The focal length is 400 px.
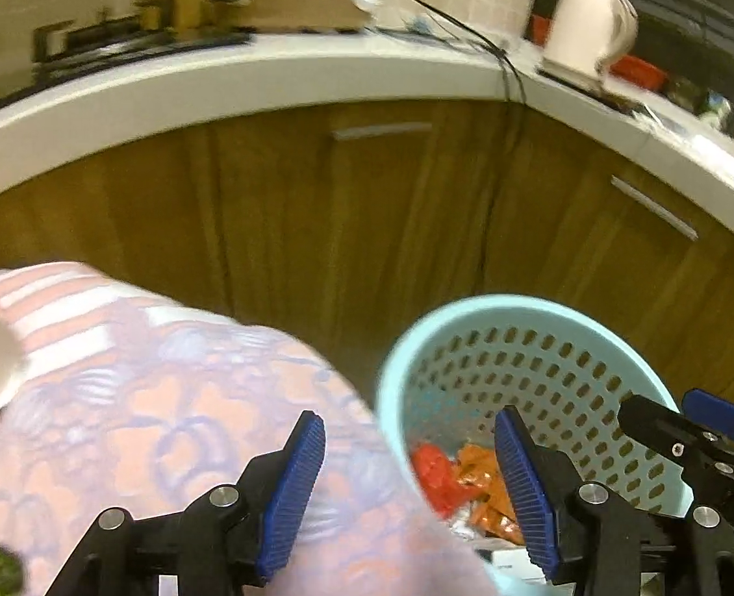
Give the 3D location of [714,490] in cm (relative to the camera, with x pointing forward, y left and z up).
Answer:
(7.1, -9.9, -5.5)

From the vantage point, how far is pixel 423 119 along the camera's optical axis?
1.503ft

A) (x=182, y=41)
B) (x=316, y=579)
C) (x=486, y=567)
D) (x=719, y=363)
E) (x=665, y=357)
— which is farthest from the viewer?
(x=665, y=357)

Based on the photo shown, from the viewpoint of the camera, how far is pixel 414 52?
1.315ft

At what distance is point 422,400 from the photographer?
0.357 meters

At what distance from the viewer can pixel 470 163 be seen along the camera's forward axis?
0.570m

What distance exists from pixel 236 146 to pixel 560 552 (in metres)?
0.371

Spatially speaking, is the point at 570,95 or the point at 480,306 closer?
the point at 480,306

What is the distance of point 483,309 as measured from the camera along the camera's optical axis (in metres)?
0.331

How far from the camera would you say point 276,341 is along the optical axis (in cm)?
23.3

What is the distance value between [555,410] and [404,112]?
37.8cm

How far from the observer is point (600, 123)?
0.420 metres

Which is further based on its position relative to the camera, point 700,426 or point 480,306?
point 480,306

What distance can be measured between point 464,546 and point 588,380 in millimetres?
261

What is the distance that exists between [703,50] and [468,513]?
1.151 m

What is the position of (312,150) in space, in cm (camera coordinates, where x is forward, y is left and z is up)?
(39.5, 5.9, 15.4)

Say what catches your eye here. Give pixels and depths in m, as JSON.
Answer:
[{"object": "white kettle", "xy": [590, 26], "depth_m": 0.593}, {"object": "pink patterned cloth", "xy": [204, 409], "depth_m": 0.174}, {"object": "white counter", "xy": [217, 78], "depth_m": 0.269}, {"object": "basket", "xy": [548, 345], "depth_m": 0.357}]

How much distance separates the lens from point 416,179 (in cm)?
52.8
